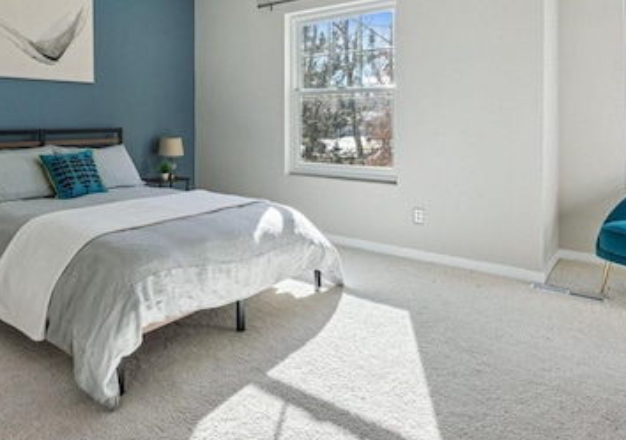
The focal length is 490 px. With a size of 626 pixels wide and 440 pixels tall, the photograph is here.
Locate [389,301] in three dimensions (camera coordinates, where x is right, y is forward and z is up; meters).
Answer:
(0.45, 3.38, -0.50)

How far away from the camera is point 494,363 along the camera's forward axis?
8.69 feet

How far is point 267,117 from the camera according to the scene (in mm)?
5048

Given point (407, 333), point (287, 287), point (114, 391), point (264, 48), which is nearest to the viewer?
point (114, 391)

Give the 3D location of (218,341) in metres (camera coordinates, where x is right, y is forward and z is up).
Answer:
(-0.52, 2.64, -0.63)

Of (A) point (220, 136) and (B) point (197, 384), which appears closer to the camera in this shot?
(B) point (197, 384)

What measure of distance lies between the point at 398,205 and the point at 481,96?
3.65ft

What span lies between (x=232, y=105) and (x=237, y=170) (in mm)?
728

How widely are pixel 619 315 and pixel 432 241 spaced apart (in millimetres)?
1325

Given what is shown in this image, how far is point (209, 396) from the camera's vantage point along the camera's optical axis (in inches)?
84.0

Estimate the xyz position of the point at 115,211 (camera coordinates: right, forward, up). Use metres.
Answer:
(-1.19, 2.79, 0.05)

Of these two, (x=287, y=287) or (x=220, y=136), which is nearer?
(x=287, y=287)

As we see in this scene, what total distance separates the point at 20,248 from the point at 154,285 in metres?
0.95

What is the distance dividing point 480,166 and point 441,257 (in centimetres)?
79

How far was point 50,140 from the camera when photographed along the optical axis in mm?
3979

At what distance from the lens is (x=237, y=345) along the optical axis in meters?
2.62

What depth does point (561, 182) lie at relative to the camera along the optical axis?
4536mm

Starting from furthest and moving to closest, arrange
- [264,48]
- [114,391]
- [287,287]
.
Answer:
[264,48] > [287,287] > [114,391]

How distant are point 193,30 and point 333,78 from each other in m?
1.86

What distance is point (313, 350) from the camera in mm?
2612

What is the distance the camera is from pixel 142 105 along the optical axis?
4.86m

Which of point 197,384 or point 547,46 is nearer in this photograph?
point 197,384

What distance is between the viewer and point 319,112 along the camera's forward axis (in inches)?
193
